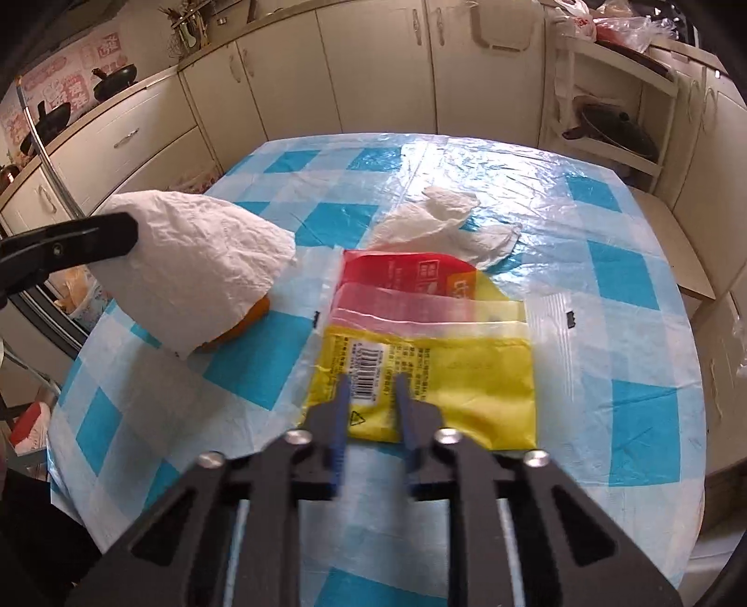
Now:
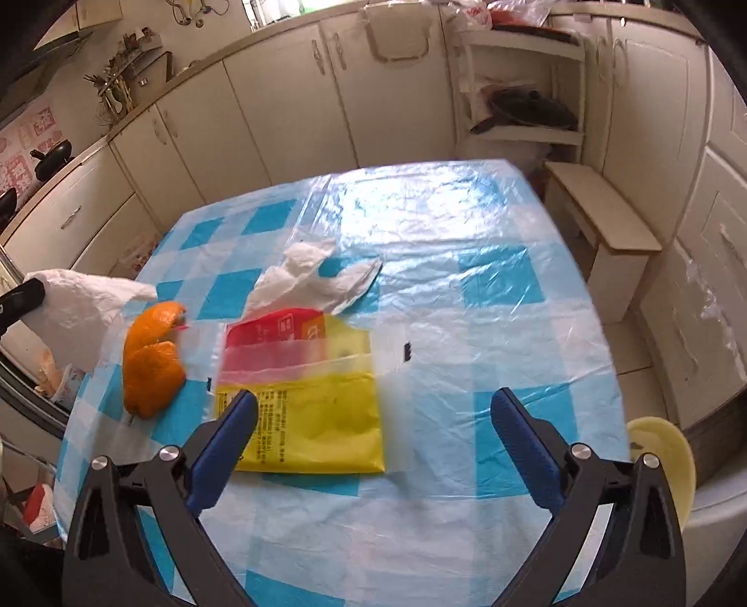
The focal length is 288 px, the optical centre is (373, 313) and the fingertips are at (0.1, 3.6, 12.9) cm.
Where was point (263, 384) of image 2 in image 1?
[402, 337]
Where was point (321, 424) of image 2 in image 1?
[469, 390]
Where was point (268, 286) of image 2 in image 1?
[408, 222]
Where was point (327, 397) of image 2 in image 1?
[480, 361]
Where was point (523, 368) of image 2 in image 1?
[646, 365]
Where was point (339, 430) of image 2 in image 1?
[489, 399]
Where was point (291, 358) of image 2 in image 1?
[435, 309]
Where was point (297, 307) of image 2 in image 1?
[440, 252]
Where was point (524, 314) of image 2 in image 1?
[645, 316]
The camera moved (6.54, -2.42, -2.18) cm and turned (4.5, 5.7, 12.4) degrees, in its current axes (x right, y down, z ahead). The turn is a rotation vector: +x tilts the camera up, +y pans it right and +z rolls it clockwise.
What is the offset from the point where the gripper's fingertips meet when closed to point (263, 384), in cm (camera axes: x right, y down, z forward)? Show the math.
Match in image 1: (402, 337)
Lens distortion: small
With the camera's turn undone = (402, 337) rotated by (-4.5, -5.7, -12.4) degrees = (381, 356)
Disparity in x = 381 - 263 = 118 px
Pixels from centre = 381 - 373 = 8 px
Depth = (focal length * move right - pixels from centre * move ahead) / disparity = (288 * 6.54 - 8 * (-2.18)) / 118 = (1883.52 - (-17.44)) / 118 = 1900.96 / 118 = 16.1 cm
Right of the camera ≈ -6.7 cm
Down from the camera ≈ 4.3 cm
From the fingertips = (right, down, depth) - fingertips = (-6.7, 4.3, 16.1) - (0.1, 3.6, 12.9) = (-6.8, 0.7, 3.2) cm
Would closing now pinch that exact spot? no
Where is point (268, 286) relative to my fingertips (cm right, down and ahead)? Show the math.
Match in image 1: (408, 222)
Lens distortion: small
With the camera's turn undone = (408, 222) rotated by (-4.5, -5.7, -12.4) degrees = (362, 244)
Disparity in x = 362 - 268 = 94 px
Pixels from centre = 362 - 373 = -11 px
Depth = (focal length * move right - pixels from centre * move ahead) / disparity = (288 * 6.54 - (-11) * (-2.18)) / 94 = (1883.52 - 23.98) / 94 = 1859.54 / 94 = 19.8 cm
Right of the camera ≈ -7.6 cm
Down from the camera ≈ -1.9 cm
From the fingertips = (right, down, depth) - fingertips = (-7.6, -1.9, 19.8) - (0.1, 3.6, 12.9) = (-7.7, -5.5, 6.9) cm
Would closing now pinch that exact spot? no
